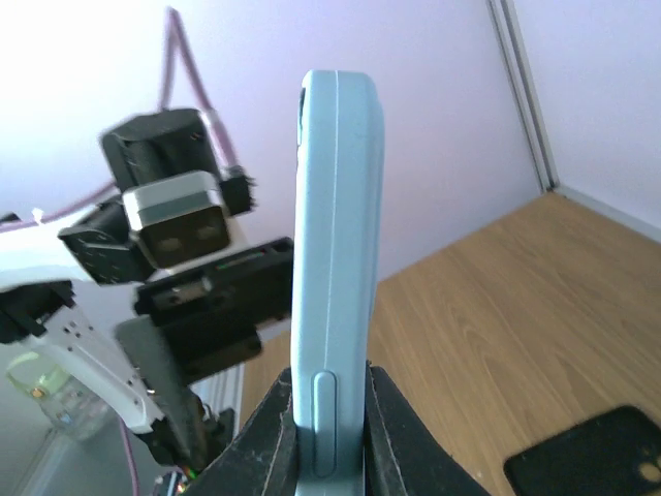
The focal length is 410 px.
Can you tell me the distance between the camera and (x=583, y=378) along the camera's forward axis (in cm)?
46.8

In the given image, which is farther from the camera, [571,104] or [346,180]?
[571,104]

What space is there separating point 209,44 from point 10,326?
1.614ft

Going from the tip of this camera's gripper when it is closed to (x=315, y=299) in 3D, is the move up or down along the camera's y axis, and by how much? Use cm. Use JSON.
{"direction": "up", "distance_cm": 2.5}

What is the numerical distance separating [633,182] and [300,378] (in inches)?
27.85

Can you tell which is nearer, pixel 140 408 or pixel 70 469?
pixel 140 408

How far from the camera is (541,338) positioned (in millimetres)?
537

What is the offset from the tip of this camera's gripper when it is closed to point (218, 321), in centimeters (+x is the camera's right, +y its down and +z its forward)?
(-6.8, 1.0, 14.3)

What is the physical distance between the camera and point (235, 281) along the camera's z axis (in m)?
0.230

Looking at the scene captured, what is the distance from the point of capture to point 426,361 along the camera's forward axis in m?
0.603

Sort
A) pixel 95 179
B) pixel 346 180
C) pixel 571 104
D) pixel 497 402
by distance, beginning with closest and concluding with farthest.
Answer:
pixel 346 180 → pixel 497 402 → pixel 571 104 → pixel 95 179

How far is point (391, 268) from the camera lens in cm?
87.6

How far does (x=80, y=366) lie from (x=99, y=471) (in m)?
0.441

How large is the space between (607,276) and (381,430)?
0.630 meters

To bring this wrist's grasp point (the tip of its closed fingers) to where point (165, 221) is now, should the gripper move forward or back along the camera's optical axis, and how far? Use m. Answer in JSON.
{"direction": "forward", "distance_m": 0.089}

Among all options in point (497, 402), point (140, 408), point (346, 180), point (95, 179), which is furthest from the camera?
point (95, 179)

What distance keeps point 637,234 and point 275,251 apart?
0.605 meters

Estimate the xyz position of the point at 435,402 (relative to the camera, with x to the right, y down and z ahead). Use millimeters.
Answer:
(138, 204, 538)

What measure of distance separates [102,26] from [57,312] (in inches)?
17.60

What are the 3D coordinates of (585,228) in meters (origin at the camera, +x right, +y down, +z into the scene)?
(0.417, -0.034, 0.661)

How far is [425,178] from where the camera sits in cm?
80.2

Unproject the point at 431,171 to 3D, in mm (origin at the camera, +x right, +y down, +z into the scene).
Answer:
(195, -155, 797)

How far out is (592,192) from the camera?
715mm

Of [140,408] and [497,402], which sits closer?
[497,402]

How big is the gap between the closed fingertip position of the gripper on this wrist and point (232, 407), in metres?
0.713

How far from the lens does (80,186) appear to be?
719mm

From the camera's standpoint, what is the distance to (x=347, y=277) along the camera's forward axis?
0.066 meters
